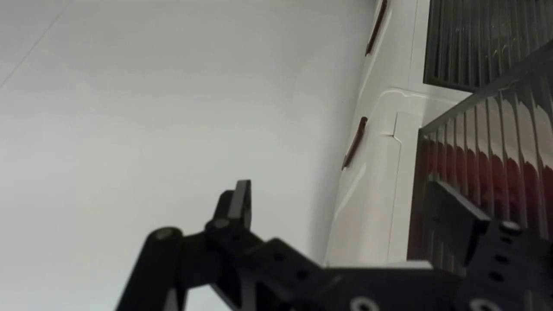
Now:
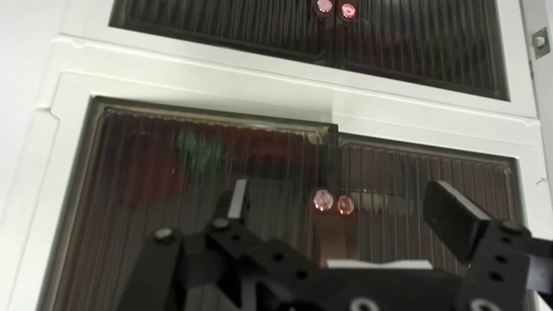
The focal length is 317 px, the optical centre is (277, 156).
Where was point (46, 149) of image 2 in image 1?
[395, 161]
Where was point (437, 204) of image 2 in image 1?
on the gripper
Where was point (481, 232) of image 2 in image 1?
on the gripper
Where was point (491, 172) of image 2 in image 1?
out of view
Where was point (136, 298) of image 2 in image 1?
on the gripper
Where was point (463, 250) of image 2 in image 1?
on the gripper
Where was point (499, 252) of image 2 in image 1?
on the gripper
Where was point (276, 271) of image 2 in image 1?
on the gripper
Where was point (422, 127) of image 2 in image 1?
out of view
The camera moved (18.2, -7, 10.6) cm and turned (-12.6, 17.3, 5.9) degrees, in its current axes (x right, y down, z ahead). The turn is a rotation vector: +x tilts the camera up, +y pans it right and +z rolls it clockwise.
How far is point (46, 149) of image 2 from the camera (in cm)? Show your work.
Same point in image 1: (395, 161)
Lens distortion: small
With the camera's turn undone = (395, 161) rotated by (12.6, -17.3, -5.9) degrees = (292, 85)
Parallax in x = 292 - 46 = 246 px
Pixels from centre = 292 - 277 = 15 px
Depth = (focal length · move right - pixels from centre · move ahead) / parallax = (317 · 18.2 - 15 · 10.6) / 246 = (5769.4 - 159) / 246 = 5610.4 / 246 = 22.8 cm
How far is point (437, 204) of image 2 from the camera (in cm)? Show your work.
Same point in image 1: it moves with the camera, so can't triangulate
Depth by eye ≈ 14.7 cm
